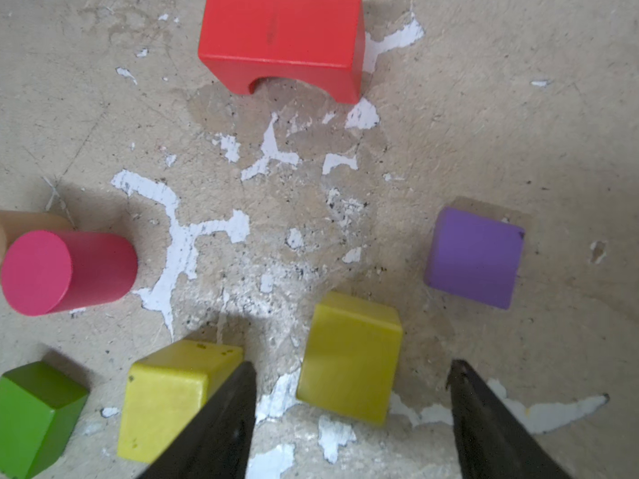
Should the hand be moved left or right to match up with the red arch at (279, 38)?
left
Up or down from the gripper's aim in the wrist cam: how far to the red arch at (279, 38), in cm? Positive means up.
8.8
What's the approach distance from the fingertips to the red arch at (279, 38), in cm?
6.6
